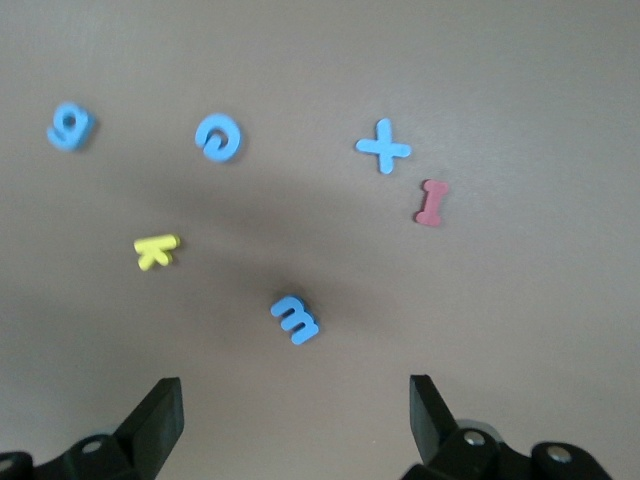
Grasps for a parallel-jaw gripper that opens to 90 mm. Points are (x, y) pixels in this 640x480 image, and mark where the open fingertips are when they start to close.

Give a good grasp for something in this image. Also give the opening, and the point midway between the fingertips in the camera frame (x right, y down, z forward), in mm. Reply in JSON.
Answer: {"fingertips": [[272, 333], [319, 300]], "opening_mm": 47, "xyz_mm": [-21, 59, 303]}

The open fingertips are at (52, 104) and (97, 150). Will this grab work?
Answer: Yes

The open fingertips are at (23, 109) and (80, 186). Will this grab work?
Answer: No

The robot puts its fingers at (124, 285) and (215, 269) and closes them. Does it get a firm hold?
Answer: No

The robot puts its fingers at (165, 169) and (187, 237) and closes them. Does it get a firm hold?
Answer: No

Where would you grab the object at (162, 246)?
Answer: [[151, 223], [169, 276]]

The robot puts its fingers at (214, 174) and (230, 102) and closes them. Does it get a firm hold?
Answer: Yes

